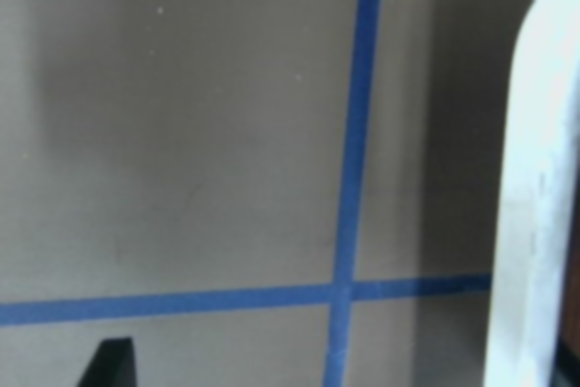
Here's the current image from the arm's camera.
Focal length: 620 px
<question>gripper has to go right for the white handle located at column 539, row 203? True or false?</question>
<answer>True.</answer>
